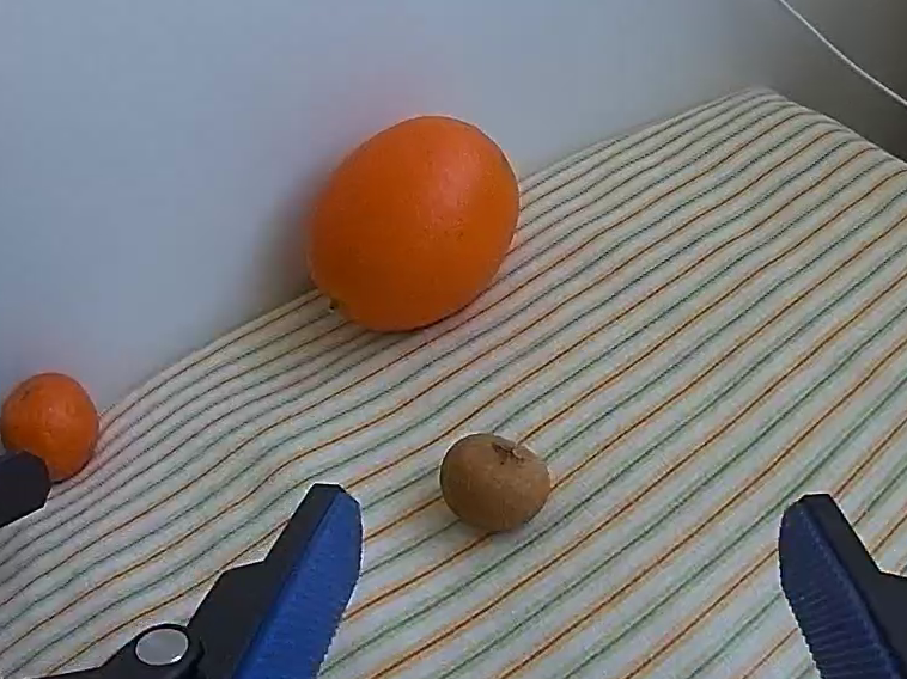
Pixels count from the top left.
Q: which one's actually smaller, the orange fruit located at (415,222) or the brown kiwi-like fruit located at (495,482)?
A: The brown kiwi-like fruit.
Q: Along the camera's axes, how far is it from the orange fruit located at (415,222) to the brown kiwi-like fruit located at (495,482) in each of left/right, up/down and forward/back? Answer in centimeters.
A: Right: 2.8 centimetres, down: 6.9 centimetres and back: 4.0 centimetres.
